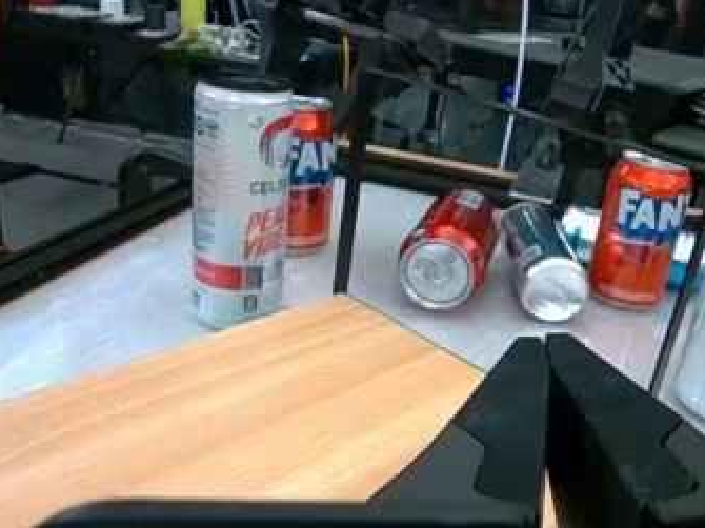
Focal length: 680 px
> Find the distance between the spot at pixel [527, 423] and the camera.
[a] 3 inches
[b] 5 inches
[a] 3 inches
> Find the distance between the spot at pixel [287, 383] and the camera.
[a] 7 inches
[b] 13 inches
[b] 13 inches
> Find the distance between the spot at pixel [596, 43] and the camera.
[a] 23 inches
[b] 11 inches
[a] 23 inches
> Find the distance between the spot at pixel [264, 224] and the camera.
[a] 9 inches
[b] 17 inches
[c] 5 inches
[b] 17 inches
